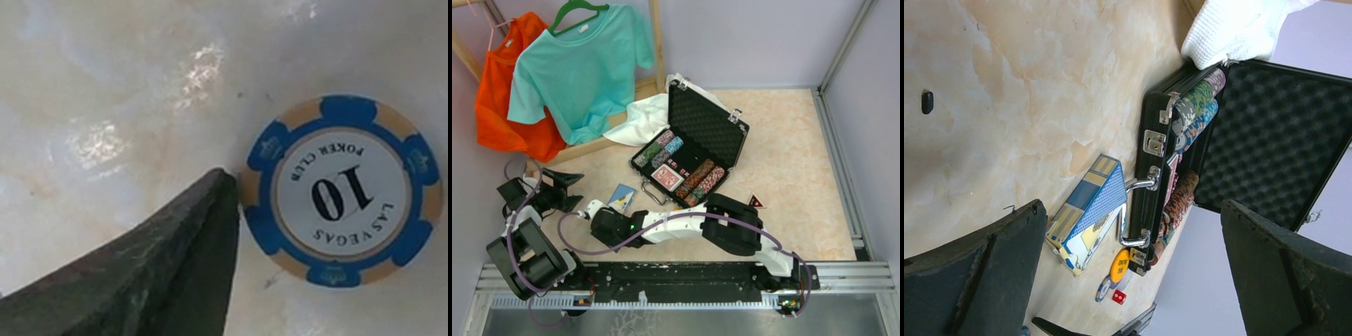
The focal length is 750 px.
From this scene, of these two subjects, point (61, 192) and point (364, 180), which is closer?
point (364, 180)

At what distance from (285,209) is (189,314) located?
0.04 meters

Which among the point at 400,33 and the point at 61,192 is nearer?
the point at 400,33

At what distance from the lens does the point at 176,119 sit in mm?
154

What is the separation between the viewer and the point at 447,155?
14.5 cm

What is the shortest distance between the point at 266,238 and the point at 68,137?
0.04 m

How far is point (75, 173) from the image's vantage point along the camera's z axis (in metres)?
0.16

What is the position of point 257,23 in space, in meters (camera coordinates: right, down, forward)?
(0.007, -0.028, 0.145)

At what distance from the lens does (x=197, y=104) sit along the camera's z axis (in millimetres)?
152

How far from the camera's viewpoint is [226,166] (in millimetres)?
154

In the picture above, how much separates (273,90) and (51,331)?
0.08 meters

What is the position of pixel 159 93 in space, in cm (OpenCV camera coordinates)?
(-1.2, -1.5, 15.3)

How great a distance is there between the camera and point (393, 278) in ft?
0.51

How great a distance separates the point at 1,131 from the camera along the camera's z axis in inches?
6.34

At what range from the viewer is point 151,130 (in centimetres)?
15.5

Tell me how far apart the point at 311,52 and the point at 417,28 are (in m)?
0.02

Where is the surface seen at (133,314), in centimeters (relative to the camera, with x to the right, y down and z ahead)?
(-0.9, 1.6, 8.8)

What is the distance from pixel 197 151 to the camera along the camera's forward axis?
0.15 m

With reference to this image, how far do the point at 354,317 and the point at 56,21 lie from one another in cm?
8.5
